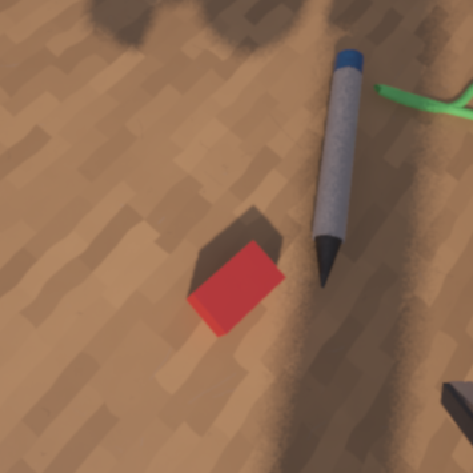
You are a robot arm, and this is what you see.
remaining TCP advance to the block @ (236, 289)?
~12.9 centimeters
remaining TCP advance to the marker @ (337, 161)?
~18.0 centimeters
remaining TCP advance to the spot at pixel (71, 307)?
~13.1 centimeters
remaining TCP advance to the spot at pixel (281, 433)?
~11.2 centimeters
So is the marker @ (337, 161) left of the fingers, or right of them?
right
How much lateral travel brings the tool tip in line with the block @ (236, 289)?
right: 2.2 centimeters
